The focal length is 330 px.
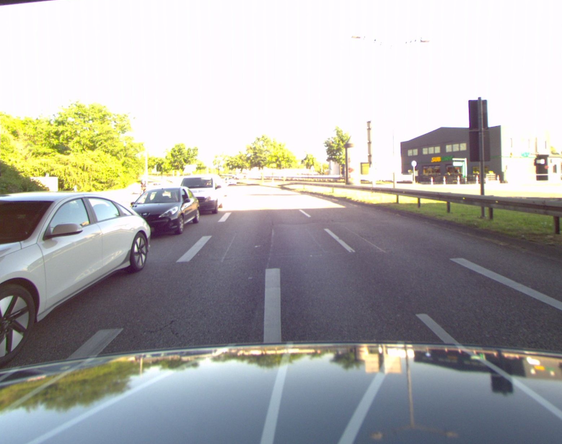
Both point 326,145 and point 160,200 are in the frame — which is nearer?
point 160,200

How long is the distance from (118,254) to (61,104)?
59149 mm

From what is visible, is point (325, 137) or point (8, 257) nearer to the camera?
point (8, 257)

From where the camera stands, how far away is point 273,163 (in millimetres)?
51196

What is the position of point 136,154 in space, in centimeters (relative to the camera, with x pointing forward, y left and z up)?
(5526, 2429, 1154)

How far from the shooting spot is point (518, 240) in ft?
22.3

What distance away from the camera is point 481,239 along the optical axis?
7553 millimetres

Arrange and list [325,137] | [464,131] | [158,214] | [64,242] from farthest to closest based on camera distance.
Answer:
[325,137], [464,131], [158,214], [64,242]

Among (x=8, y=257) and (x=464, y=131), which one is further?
(x=464, y=131)

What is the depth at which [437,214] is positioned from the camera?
37.2 feet

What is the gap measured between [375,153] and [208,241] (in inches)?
700

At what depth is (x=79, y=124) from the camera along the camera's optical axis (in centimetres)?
5062

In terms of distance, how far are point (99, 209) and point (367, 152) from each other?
2102 cm

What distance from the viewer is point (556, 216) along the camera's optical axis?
618cm

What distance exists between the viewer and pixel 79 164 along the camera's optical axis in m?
42.7

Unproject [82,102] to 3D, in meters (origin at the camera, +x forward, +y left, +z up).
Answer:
(53.83, 33.08, 20.17)

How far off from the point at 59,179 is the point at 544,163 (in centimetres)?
6362

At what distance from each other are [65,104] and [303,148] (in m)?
42.3

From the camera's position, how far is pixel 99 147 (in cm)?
5053

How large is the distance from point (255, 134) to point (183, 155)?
46.4ft

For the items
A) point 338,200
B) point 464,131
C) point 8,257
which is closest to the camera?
point 8,257

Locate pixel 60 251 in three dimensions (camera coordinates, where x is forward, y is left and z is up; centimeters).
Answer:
(388, 249, -30)

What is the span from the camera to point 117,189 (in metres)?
46.2
